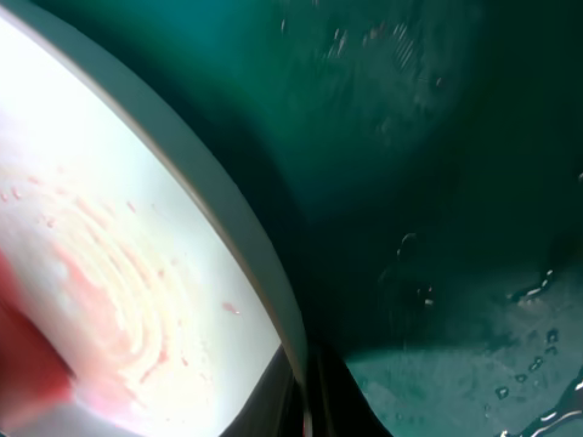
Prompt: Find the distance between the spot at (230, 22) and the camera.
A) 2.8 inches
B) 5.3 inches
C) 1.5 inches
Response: A)

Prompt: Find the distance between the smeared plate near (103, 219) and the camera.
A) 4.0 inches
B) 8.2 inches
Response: A)

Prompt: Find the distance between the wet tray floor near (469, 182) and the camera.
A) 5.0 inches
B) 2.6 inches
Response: B)

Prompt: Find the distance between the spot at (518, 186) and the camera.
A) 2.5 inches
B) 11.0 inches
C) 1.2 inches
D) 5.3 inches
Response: A)

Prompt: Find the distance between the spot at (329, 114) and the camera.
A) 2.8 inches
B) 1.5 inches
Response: A)

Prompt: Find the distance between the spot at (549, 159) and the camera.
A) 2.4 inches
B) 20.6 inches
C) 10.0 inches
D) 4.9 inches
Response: A)

